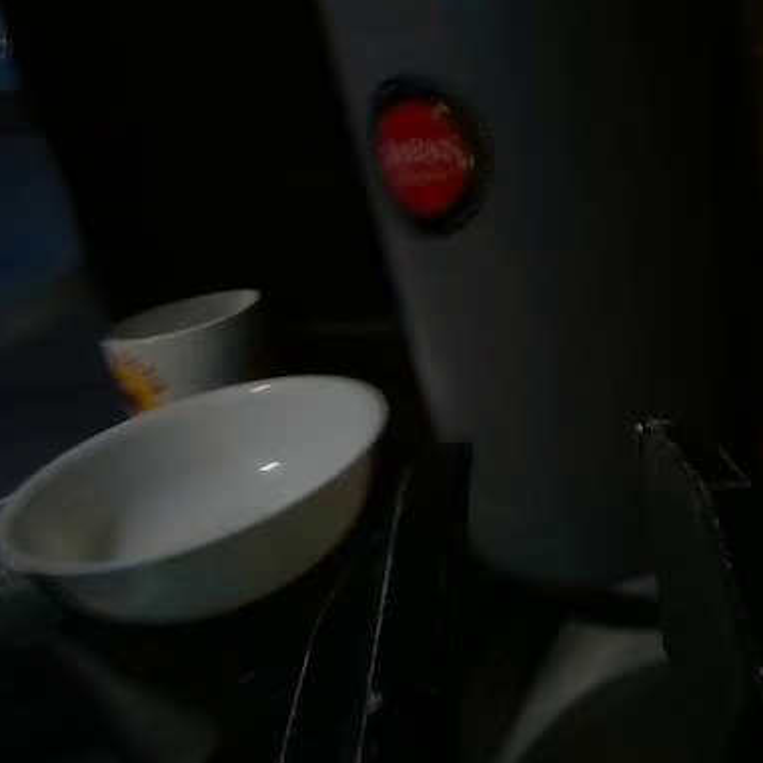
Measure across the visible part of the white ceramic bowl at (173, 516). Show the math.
Actual size ≈ 13.5 cm
Opposite edges: (23, 570), (372, 446)
Size in pixels = sqrt((372 - 23)^2 + (570 - 446)^2) = 370 px
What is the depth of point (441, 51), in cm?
24.1
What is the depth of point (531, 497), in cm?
28.9
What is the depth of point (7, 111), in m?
0.440
